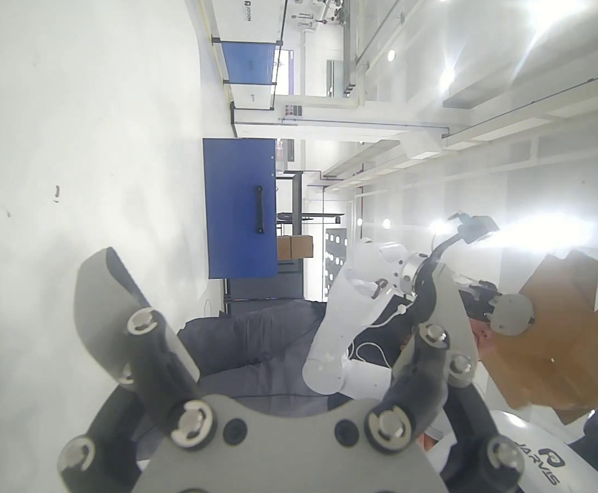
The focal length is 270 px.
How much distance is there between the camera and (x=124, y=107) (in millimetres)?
263

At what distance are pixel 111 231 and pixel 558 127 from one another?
19.975 ft

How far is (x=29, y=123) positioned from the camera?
143mm

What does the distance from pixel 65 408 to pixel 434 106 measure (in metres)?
6.950

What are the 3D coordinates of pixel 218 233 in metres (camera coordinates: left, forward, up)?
(0.219, 0.717, 0.036)

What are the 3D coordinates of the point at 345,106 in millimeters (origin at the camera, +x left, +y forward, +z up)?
(-1026, 5818, 3085)

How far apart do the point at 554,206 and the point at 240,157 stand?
5467 millimetres

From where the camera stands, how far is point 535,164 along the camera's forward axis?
4.333 metres

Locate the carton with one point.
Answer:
(568, 333)

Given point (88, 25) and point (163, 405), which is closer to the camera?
point (163, 405)

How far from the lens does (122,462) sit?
0.067 metres

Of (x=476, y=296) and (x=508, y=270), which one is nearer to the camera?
(x=476, y=296)

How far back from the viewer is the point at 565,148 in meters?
3.986

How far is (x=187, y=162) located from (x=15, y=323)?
0.434 meters

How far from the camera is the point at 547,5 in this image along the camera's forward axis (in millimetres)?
3170

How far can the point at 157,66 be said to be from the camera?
35.6 cm

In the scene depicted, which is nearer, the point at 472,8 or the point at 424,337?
the point at 424,337

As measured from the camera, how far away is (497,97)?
4.650 meters
